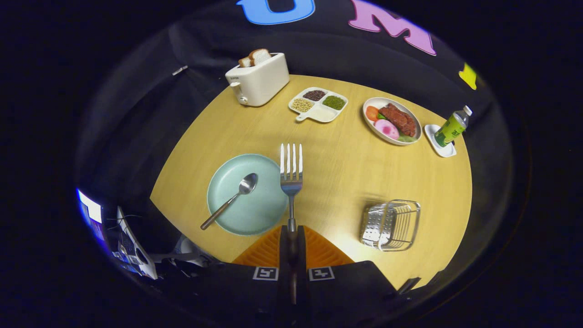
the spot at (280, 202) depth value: 31.0 cm
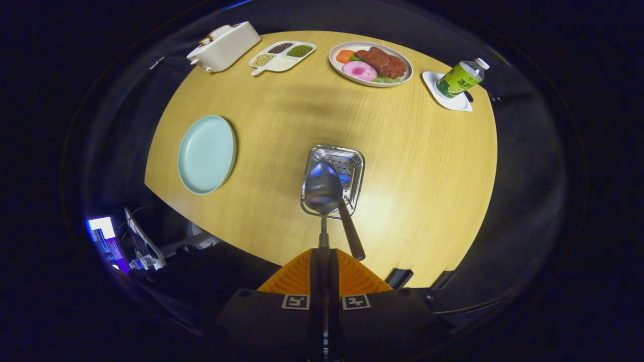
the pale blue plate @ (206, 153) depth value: 31.8 cm
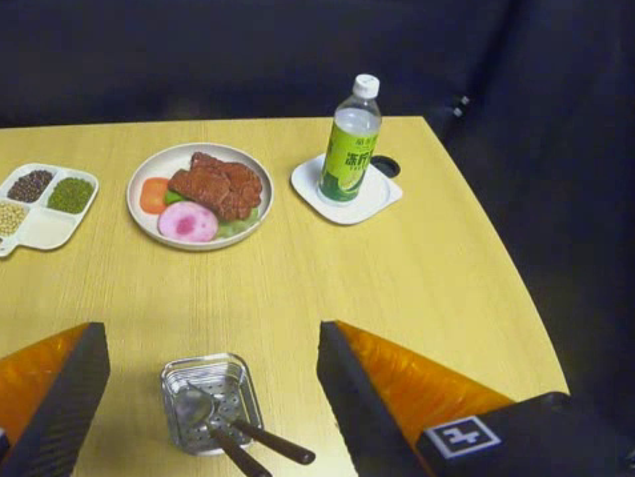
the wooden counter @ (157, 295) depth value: 48.5 cm
